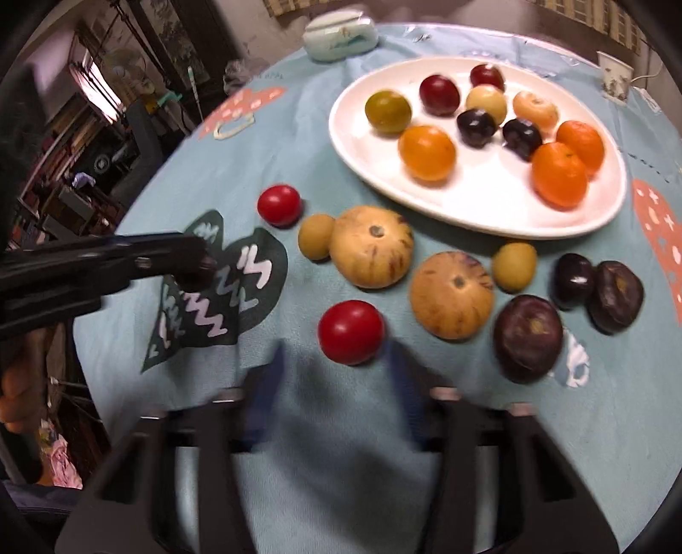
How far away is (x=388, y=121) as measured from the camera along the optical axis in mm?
173

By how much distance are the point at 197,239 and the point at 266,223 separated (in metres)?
0.072

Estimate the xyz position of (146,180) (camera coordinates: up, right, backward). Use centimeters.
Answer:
(69.7, -136.4, -141.1)

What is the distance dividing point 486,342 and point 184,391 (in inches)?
7.55

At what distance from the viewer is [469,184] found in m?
0.153

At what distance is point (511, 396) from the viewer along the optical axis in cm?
10.0

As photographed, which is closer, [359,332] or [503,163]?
[359,332]

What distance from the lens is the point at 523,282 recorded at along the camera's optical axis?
0.109m

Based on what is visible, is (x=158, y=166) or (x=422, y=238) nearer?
(x=422, y=238)

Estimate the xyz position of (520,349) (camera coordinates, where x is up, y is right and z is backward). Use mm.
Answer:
(-32, 82, -94)

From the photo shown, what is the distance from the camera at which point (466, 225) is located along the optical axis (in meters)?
0.115

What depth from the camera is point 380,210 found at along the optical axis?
5.36 inches

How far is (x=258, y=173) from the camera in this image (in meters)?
0.224

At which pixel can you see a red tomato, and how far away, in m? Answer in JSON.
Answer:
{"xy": [350, 331], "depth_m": 0.114}

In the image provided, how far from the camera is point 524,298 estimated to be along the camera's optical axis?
105 millimetres

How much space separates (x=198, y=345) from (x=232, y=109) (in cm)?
36.5

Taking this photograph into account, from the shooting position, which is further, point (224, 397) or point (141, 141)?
point (141, 141)
